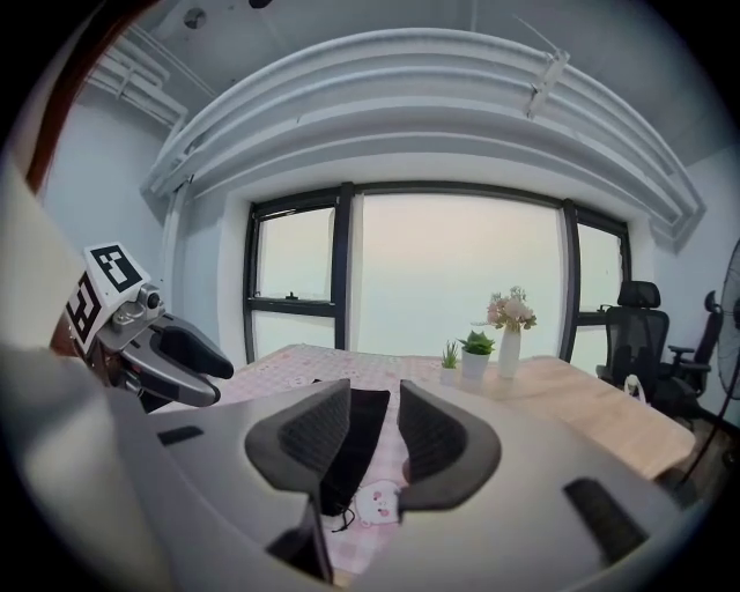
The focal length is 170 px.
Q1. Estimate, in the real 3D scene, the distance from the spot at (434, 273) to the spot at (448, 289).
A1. 14.2 centimetres

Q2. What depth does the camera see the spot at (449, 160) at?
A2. 79.6 centimetres

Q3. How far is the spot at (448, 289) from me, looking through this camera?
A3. 111.2 centimetres

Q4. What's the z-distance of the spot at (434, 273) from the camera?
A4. 112.5 centimetres

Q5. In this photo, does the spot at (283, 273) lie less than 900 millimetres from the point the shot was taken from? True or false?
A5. False

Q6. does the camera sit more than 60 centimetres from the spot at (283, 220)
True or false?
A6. True

